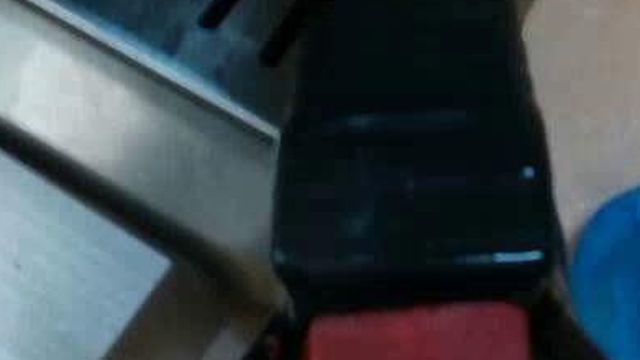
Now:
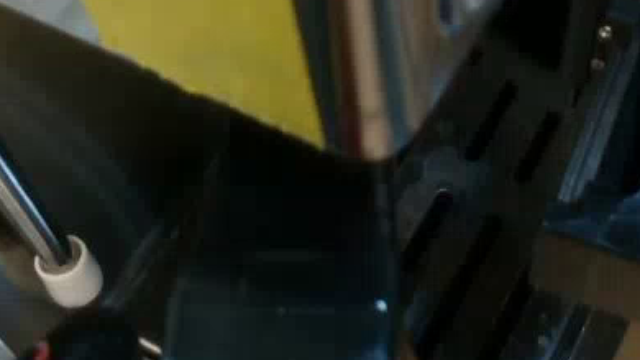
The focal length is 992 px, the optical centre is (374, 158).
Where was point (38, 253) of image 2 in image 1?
out of view
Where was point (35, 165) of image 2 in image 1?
out of view
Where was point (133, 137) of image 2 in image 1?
out of view
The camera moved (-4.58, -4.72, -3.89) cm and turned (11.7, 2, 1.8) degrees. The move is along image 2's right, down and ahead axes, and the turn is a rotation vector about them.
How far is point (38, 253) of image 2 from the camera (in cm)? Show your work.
Match in image 1: out of view, so can't triangulate
Depth by eye ≈ 22.9 cm
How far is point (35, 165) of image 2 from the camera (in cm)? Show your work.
Match in image 1: out of view, so can't triangulate
Depth by eye ≈ 21.7 cm
